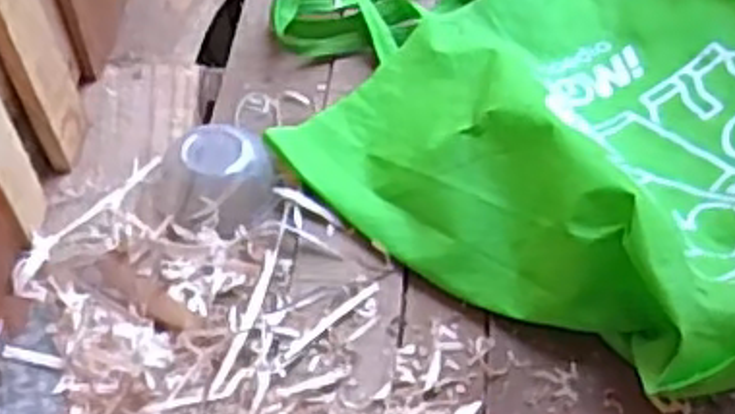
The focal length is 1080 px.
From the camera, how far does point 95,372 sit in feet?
2.415

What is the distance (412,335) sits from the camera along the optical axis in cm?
78.2

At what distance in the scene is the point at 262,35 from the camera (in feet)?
3.331

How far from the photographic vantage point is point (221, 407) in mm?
729

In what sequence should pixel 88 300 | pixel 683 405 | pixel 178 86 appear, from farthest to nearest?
pixel 178 86, pixel 88 300, pixel 683 405

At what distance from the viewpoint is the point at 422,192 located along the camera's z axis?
2.757ft

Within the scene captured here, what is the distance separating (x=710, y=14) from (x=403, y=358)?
45.5 cm

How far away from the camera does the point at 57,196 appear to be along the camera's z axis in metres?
0.895

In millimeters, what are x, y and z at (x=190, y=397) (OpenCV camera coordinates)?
(-117, 127, 731)

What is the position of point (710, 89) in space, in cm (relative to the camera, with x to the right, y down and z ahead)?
(28.9, -9.9, 89.0)

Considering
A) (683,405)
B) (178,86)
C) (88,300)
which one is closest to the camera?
(683,405)

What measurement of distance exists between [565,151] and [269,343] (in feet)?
0.816

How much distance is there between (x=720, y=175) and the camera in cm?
81.0

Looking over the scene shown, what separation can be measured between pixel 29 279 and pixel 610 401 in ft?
1.404

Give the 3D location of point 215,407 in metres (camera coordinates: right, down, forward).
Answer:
(-0.100, 0.133, 0.728)

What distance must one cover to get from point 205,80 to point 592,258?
420 mm

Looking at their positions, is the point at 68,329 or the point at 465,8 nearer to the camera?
the point at 68,329

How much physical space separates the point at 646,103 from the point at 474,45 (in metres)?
0.163

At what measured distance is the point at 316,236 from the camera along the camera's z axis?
845mm

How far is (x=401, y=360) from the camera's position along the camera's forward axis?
770 millimetres

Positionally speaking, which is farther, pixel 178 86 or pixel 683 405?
pixel 178 86

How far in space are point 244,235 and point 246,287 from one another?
0.050 meters

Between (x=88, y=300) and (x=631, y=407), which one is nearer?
(x=631, y=407)
